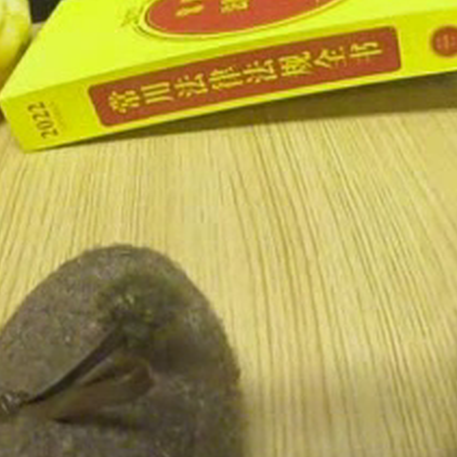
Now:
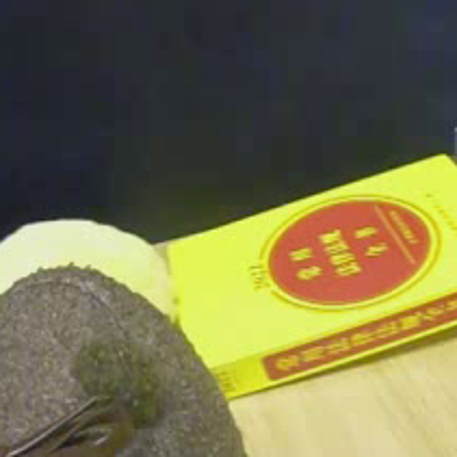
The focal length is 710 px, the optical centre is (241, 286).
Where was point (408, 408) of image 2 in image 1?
[270, 177]
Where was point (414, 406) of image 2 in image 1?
[281, 176]
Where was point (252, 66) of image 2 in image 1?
out of view
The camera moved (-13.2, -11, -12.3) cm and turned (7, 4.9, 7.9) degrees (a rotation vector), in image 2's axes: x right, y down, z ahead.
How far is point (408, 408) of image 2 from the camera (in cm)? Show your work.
In image 1: (270, 177)
Lens distortion: too large to triangulate
Estimated depth ≈ 45.8 cm
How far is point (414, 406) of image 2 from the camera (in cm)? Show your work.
In image 1: (281, 176)
Lens distortion: too large to triangulate
Estimated depth ≈ 45.7 cm
